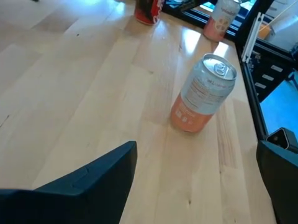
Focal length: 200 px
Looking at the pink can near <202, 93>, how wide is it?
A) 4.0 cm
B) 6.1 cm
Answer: B
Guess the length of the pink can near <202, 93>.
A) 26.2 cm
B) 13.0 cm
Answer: B
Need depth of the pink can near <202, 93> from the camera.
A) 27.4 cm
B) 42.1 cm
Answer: A
